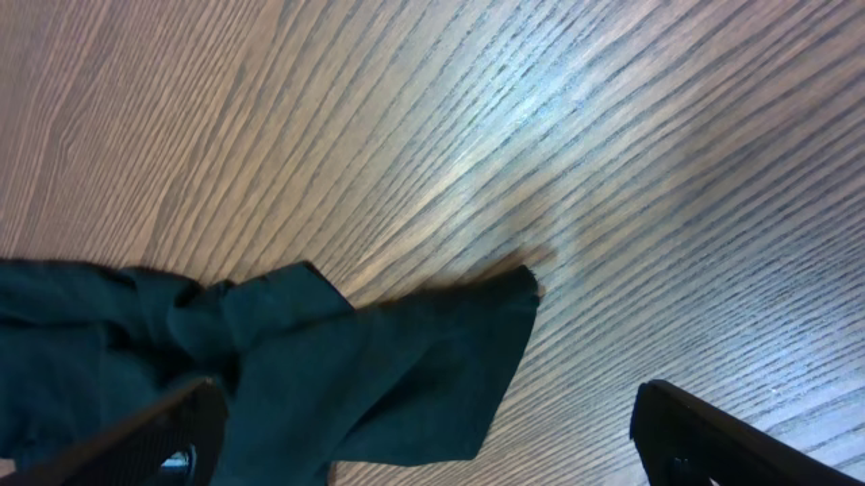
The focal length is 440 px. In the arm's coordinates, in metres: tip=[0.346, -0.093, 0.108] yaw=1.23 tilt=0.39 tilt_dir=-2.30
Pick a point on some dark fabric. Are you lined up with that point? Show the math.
Dark fabric: pixel (371, 384)
Spot straight below the gripper: (520, 250)
Gap right in the picture: about -0.070 m
Gap up in the picture: about -0.076 m
Picture right, in the arm's axes = (cos(yaw), sin(yaw)) = (cos(1.23), sin(1.23)) = (0.334, 0.942)
Picture up, in the arm's axes = (-sin(yaw), cos(yaw)) = (-0.942, 0.334)
Move = gap right * picture right + gap up * picture up = -0.070 * (0.334, 0.942) + (-0.076) * (-0.942, 0.334) = (0.048, -0.091) m
Target = tip + move = (0.346, -0.093) + (0.048, -0.091) = (0.394, -0.184) m
Length of the move = sqrt(0.048^2 + (-0.091)^2) = 0.103 m
Lined up (within 0.02 m)? 0.103 >= 0.02, so no
